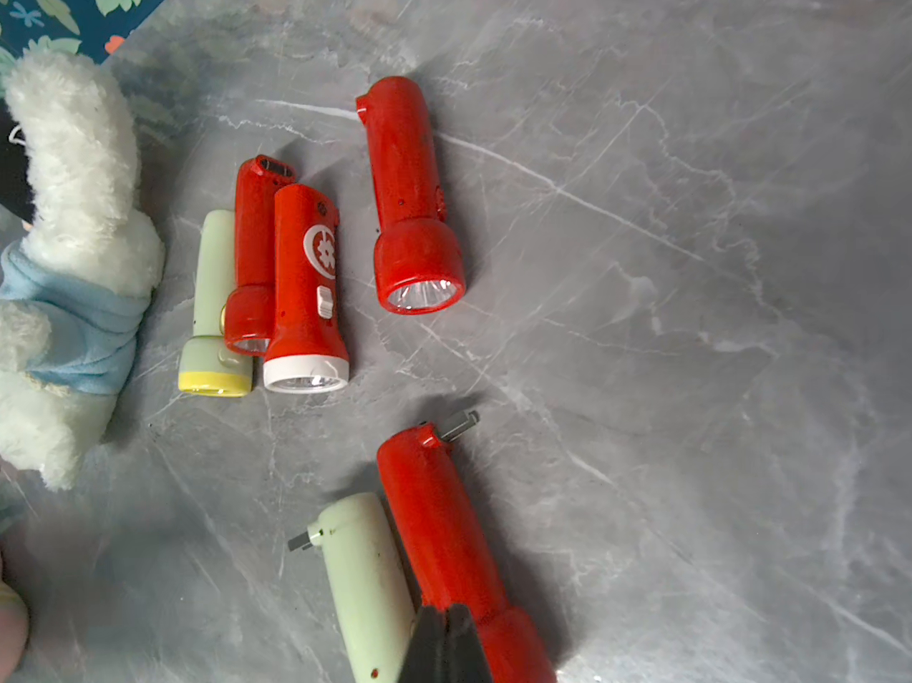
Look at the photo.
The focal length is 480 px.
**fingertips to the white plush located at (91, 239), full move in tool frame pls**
left by 0.252 m, then up by 0.004 m, then forward by 0.286 m

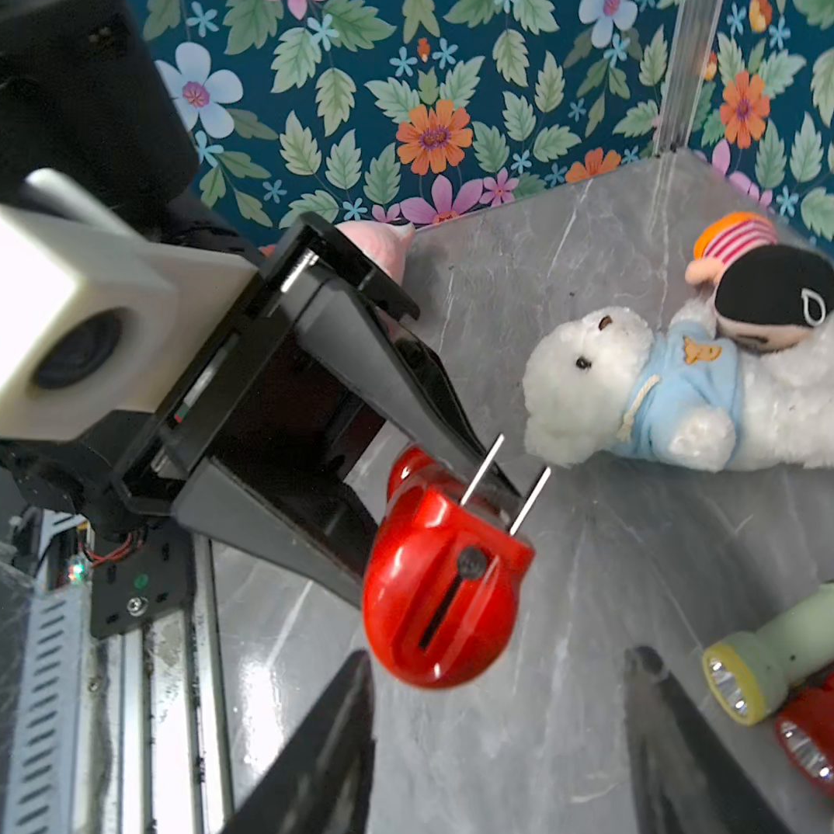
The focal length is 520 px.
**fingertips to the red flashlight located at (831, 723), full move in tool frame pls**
right by 0.204 m, then down by 0.222 m, then forward by 0.132 m

